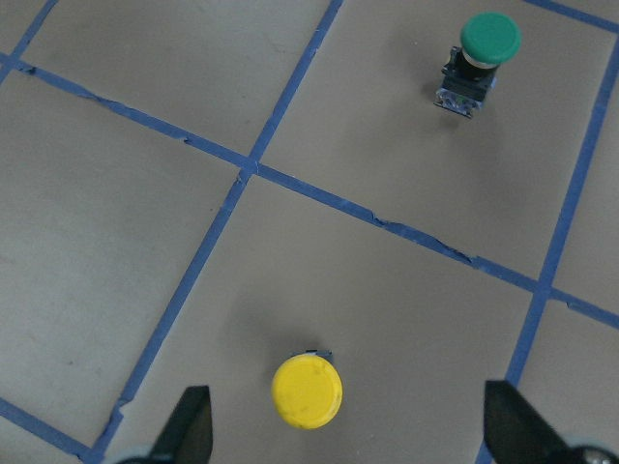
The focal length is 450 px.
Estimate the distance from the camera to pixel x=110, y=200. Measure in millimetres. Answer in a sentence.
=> Pixel x=110, y=200 sits about 356 millimetres away.
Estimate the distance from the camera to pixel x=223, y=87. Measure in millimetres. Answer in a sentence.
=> Pixel x=223, y=87 sits about 376 millimetres away.
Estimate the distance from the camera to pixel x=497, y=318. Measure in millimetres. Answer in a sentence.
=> Pixel x=497, y=318 sits about 320 millimetres away.
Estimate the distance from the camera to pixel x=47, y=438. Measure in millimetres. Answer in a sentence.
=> Pixel x=47, y=438 sits about 315 millimetres away.
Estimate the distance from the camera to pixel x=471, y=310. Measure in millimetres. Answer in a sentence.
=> Pixel x=471, y=310 sits about 322 millimetres away.
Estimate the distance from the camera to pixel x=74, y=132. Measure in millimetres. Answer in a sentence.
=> Pixel x=74, y=132 sits about 373 millimetres away.
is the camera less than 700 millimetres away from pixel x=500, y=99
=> Yes.
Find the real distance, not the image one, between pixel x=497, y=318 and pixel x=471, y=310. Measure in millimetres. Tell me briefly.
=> approx 19 millimetres
